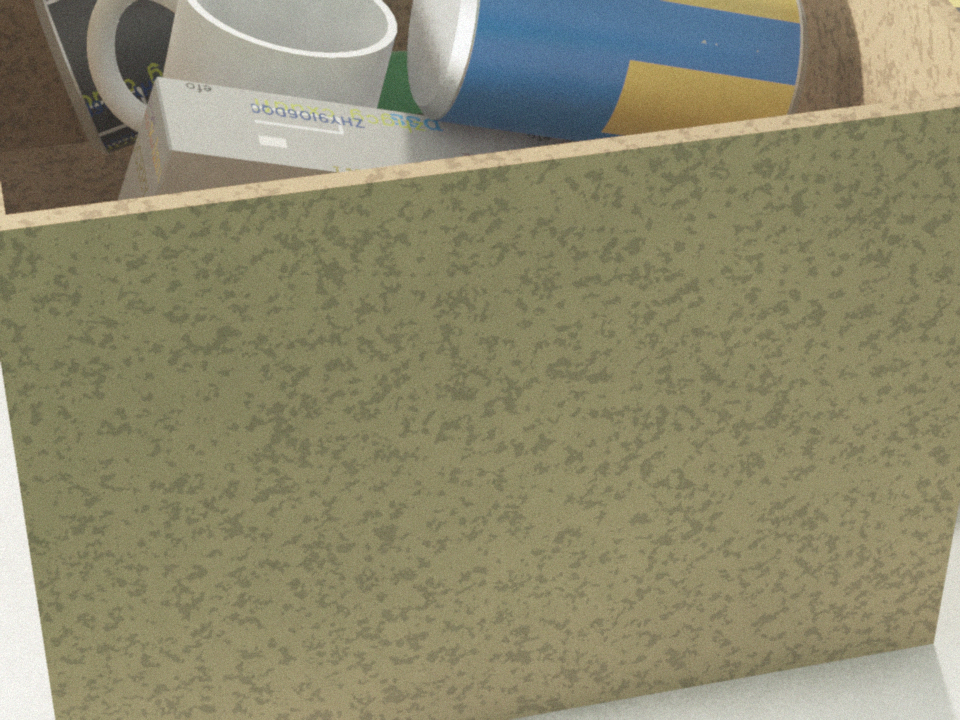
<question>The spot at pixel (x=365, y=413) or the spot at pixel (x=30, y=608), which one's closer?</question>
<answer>the spot at pixel (x=365, y=413)</answer>
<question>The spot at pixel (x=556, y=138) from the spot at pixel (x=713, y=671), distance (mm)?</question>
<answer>189 mm</answer>
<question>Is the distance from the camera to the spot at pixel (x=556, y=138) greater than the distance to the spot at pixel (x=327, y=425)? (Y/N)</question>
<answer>Y</answer>
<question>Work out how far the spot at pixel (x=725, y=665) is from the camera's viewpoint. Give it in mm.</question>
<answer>769 mm</answer>
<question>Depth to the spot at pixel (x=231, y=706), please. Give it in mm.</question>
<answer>723 mm</answer>
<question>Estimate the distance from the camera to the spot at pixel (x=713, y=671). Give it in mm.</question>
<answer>770 mm</answer>
